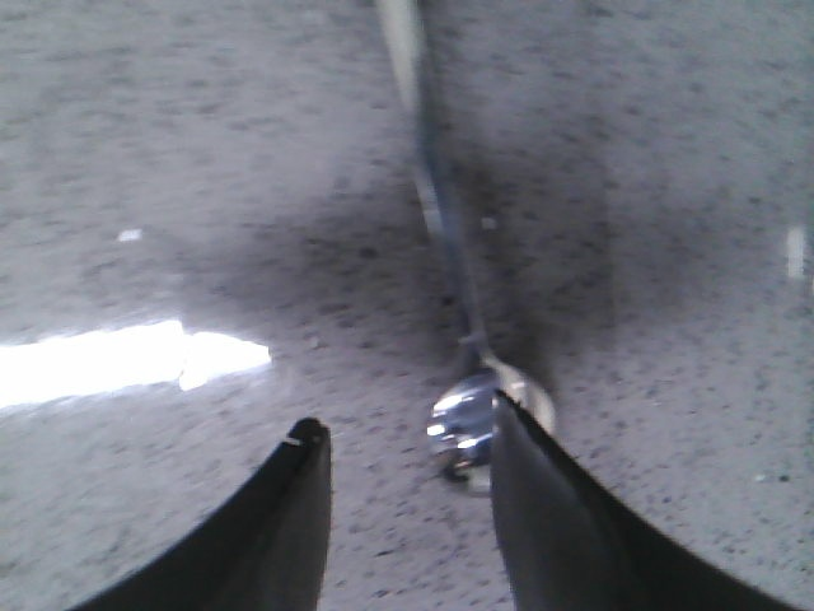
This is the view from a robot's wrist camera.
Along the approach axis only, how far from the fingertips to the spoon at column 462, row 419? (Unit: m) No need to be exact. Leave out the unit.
0.06
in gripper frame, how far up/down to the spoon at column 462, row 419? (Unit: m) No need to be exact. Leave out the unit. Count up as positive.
-0.03
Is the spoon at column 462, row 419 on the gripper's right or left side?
right
